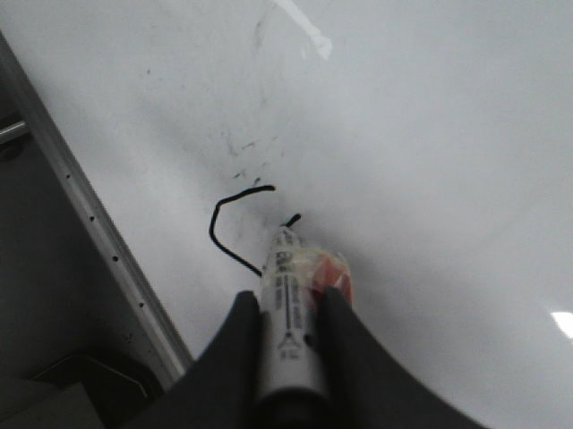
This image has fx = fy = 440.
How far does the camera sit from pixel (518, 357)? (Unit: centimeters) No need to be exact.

Its depth is about 16 cm.

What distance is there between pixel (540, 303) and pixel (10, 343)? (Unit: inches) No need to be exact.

Around 46 in.

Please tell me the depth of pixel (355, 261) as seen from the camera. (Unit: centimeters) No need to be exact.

It's 19 cm away.

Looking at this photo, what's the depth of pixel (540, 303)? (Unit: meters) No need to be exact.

Roughly 0.15 m.

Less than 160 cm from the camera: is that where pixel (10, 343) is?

Yes.

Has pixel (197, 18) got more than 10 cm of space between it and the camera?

Yes.

